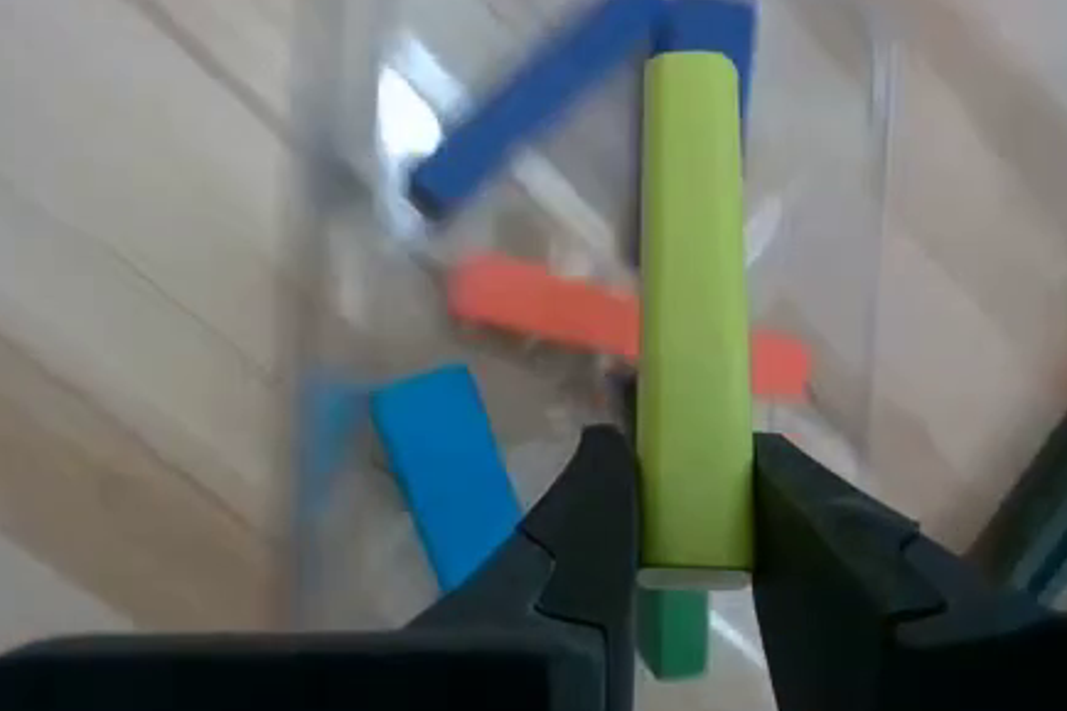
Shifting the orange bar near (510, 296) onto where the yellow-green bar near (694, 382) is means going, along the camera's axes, 3.4 centimeters to the right, 1.4 centimeters down and 8.2 centimeters back.
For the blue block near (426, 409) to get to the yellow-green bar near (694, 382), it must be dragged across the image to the right.
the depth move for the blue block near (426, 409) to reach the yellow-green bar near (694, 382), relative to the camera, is closer
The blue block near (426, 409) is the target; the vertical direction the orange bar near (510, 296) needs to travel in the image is down.
